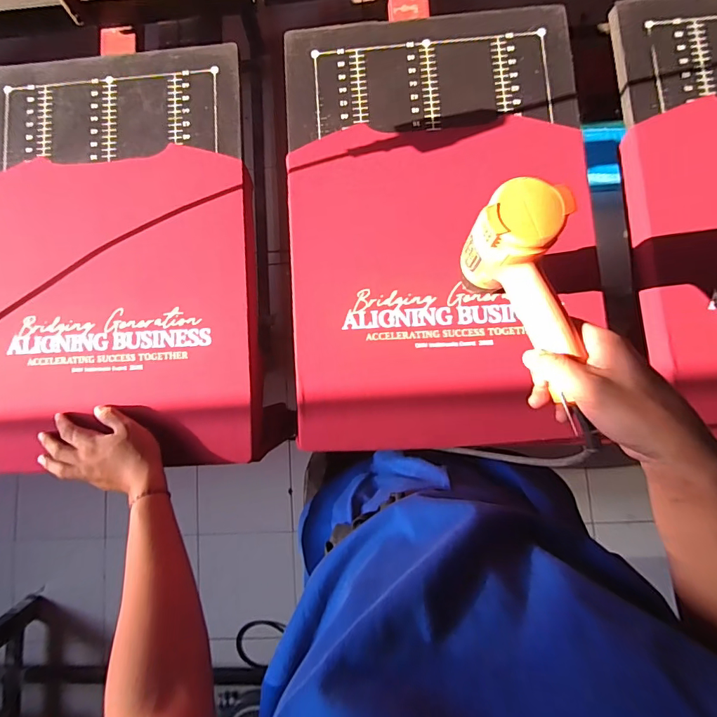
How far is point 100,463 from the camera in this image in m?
0.526

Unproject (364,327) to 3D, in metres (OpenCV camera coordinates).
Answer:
(0.003, -0.046, 0.572)

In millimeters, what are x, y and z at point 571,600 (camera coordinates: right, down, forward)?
(136, 154, 318)

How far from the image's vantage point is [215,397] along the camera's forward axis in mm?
562

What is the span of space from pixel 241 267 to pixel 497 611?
45.8 centimetres

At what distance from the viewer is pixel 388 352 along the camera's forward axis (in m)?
0.574

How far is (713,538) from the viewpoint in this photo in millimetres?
336

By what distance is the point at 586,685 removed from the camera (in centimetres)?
26.5

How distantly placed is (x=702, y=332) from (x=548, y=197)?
15.38 inches

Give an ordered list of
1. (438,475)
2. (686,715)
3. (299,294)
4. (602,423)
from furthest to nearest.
(299,294) → (438,475) → (602,423) → (686,715)

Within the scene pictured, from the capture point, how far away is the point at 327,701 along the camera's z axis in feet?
0.875

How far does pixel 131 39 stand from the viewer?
58.1cm

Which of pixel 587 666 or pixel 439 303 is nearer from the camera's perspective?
pixel 587 666

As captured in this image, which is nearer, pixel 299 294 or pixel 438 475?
pixel 438 475

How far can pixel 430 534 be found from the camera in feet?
1.297

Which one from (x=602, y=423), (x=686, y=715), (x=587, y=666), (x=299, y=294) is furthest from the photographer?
(x=299, y=294)

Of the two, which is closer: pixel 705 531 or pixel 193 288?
pixel 705 531

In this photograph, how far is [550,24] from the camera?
581 millimetres

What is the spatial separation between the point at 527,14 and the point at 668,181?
11.99 inches

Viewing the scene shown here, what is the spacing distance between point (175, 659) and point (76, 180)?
0.610 meters

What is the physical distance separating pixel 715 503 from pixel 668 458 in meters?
0.037

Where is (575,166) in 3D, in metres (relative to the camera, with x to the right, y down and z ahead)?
(0.285, -0.261, 0.571)

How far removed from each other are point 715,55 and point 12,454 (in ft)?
3.747
